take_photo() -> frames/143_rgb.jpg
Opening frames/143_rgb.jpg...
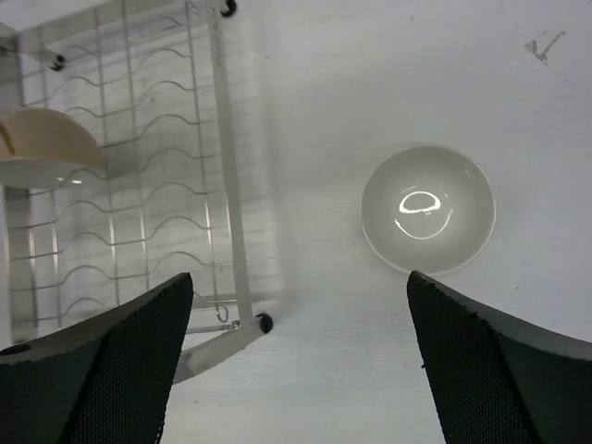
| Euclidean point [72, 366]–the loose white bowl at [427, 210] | 35 centimeters. |
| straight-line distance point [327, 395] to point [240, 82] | 37 centimeters. |
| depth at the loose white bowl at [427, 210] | 37 centimeters. |
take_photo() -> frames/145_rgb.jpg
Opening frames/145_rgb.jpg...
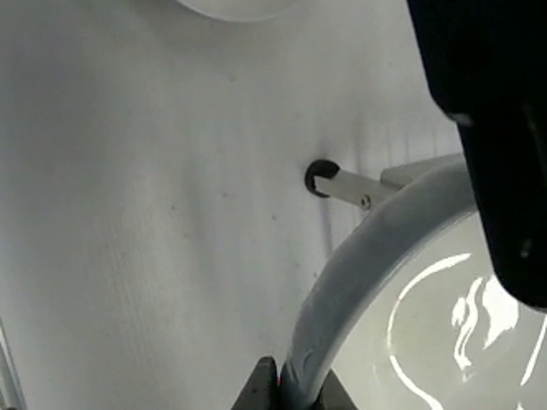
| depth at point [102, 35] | 33 centimeters. |
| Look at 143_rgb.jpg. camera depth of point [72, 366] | 7 centimeters. |
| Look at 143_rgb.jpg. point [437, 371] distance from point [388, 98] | 33 centimeters. |
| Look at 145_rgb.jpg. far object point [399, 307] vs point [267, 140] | Point [267, 140]. |
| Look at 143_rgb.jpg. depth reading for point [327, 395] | 39 centimeters. |
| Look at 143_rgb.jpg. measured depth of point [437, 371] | 12 centimeters. |
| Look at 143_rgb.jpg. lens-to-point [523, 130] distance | 35 centimeters. |
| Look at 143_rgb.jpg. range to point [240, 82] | 43 centimeters. |
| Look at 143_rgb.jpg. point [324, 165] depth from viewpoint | 40 centimeters. |
